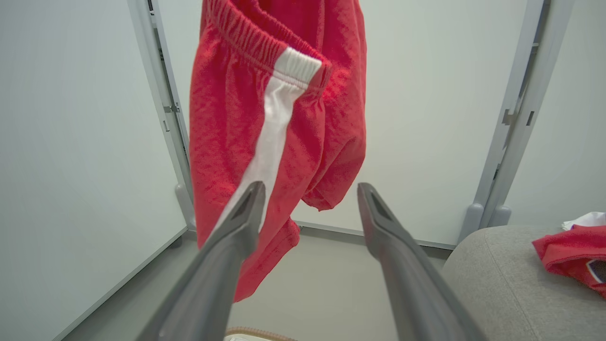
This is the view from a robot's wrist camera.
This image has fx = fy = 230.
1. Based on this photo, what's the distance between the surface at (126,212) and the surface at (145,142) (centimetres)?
21.3
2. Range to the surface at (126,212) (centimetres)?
64.6
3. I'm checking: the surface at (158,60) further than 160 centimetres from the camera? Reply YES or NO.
NO.
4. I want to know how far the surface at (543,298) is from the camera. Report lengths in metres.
0.268
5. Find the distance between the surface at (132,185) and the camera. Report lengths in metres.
0.656
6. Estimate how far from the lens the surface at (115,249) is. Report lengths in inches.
24.6
